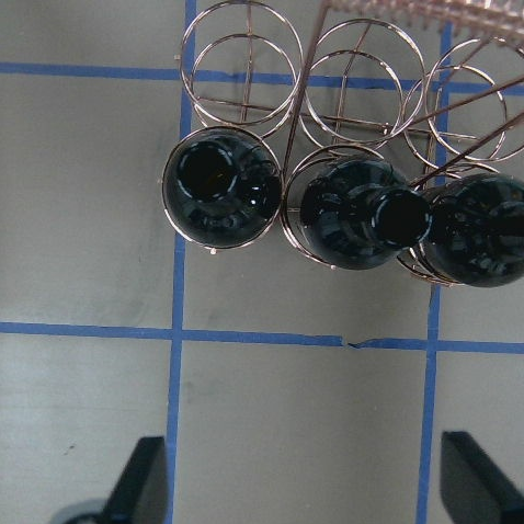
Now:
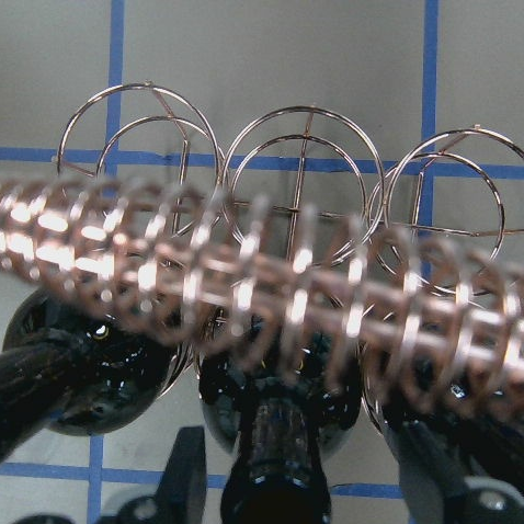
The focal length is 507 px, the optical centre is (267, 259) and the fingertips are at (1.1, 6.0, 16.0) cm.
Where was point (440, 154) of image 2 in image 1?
[459, 66]
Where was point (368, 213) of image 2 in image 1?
[403, 113]
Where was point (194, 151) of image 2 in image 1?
[256, 70]
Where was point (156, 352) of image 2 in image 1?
[275, 188]
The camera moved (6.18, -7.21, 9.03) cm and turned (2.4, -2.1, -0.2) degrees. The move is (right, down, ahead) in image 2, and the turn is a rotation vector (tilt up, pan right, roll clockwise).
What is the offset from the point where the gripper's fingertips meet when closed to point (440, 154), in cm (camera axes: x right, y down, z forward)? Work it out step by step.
Match in image 1: (459, 66)
Lens distortion: small
With the camera's turn undone = (459, 66) rotated by (-2.4, 2.1, 0.2) degrees = (478, 88)
Shift in y = 88 - 154 = -66 px
Pixels from centre = 88 - 259 = -171 px
Depth = (focal length * move down - pixels from centre * move ahead) / shift = (507 * (-7.21) - (-171) * 9.03) / (-66) = (-3655.47 - (-1544.13)) / (-66) = -2111.34 / (-66) = 32.0 cm
Right of the camera = (x - centre x) * depth / focal length = (440 - 267) * 32.0 / 507 = 10.9 cm
Down from the camera = (y - centre y) * depth / focal length = (154 - 259) * 32.0 / 507 = -6.6 cm
Offset = (right, down, depth) - fingertips = (10.9, -6.6, 32.0) - (1.1, 6.0, 16.0) = (9.8, -12.6, 16.0) cm
Would the fingertips close on that exact spot? no
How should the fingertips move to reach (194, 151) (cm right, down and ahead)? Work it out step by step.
Match in image 1: (256, 70)
Lens distortion: small
With the camera's turn undone = (256, 70) rotated by (-2.4, 2.1, 0.2) degrees = (275, 94)
Shift in x = 275 - 194 = 81 px
Pixels from centre = 275 - 267 = 8 px
Depth = (focal length * move right - pixels from centre * move ahead) / shift = (507 * 6.18 - 8 * 9.03) / 81 = (3133.26 - 72.24) / 81 = 3061.02 / 81 = 37.8 cm
Right of the camera = (x - centre x) * depth / focal length = (194 - 267) * 37.8 / 507 = -5.4 cm
Down from the camera = (y - centre y) * depth / focal length = (151 - 259) * 37.8 / 507 = -8.1 cm
Offset = (right, down, depth) - fingertips = (-5.4, -8.1, 37.8) - (1.1, 6.0, 16.0) = (-6.5, -14.1, 21.8) cm
Would the fingertips close on that exact spot? no
